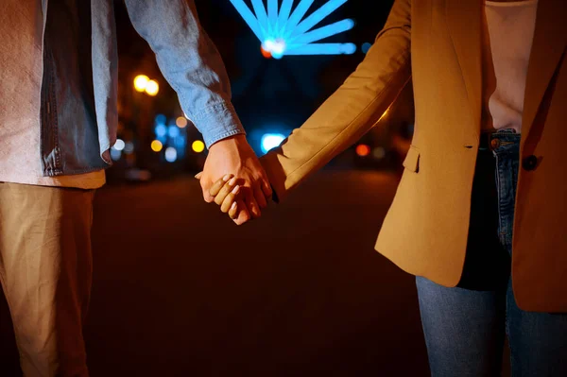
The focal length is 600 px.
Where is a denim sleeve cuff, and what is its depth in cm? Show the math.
Location: (217, 123)
Opposite edges: (195, 124), (239, 122)
Size in pixels = sqrt((239 - 195)**2 + (124 - 122)**2) = 44 px
Actual size ~ 10.0 cm
Depth = focal length * actual size / size in pixels = 600 * 10.0 / 44 = 136.4 cm
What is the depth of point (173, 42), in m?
1.341
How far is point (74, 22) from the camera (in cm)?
130.7
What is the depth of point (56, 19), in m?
1.265
